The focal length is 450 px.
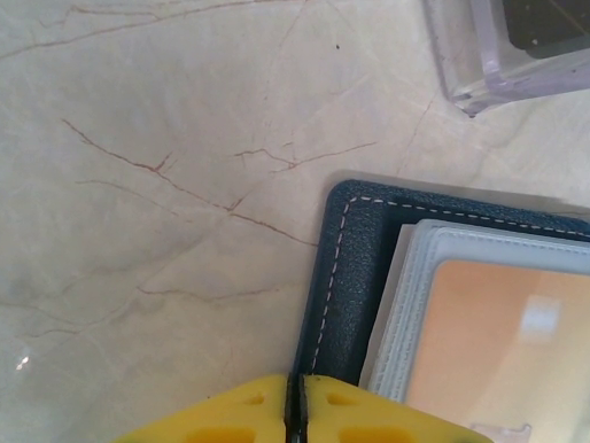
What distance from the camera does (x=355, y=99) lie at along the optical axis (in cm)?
8.4

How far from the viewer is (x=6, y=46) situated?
68 mm

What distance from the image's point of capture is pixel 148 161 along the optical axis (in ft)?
0.25

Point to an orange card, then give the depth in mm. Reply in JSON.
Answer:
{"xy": [529, 354], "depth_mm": 96}

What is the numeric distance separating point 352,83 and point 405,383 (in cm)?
6.2

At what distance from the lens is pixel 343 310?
9.1cm

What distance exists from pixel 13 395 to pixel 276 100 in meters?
0.07

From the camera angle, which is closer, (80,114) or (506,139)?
(80,114)

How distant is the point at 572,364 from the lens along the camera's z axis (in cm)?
9.9

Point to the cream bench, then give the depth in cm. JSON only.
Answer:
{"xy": [127, 204], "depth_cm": 7.8}

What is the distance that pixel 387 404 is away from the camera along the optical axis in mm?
74

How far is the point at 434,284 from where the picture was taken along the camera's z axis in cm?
8.9

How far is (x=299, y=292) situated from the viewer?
0.09 m

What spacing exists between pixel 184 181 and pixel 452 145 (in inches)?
2.11

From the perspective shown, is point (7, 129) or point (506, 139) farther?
point (506, 139)

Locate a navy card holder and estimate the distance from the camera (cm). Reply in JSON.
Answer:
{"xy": [348, 262], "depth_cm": 8.9}

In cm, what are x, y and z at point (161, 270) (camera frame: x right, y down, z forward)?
(-2.4, 0.9, 8.2)

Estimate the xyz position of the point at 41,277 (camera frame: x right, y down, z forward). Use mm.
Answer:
(-43, 10, 76)

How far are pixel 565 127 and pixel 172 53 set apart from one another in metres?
0.08
